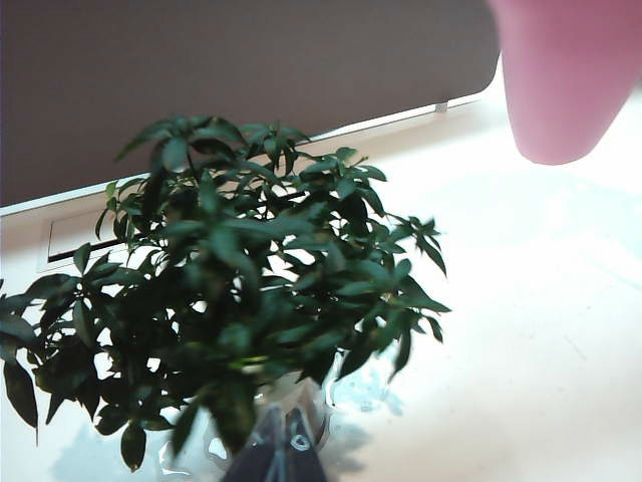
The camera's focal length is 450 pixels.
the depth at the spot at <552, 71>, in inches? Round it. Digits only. 16
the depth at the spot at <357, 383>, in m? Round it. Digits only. 0.48
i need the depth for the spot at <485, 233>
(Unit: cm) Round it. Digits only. 63
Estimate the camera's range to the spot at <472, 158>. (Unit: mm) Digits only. 753
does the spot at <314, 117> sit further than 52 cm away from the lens yes
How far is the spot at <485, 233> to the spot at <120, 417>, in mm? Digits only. 520
